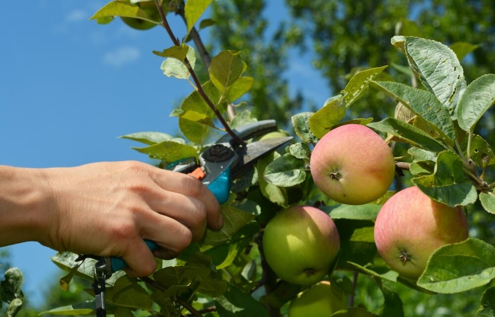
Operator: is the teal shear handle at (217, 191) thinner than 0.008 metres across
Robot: Nope
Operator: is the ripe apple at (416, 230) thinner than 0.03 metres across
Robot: Nope
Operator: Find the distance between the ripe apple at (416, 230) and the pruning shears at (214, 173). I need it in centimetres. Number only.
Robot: 22.8
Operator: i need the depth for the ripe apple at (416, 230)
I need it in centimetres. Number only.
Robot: 61.0
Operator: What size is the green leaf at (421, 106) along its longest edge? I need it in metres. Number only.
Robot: 0.068
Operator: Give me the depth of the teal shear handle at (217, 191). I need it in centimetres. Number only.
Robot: 76.9
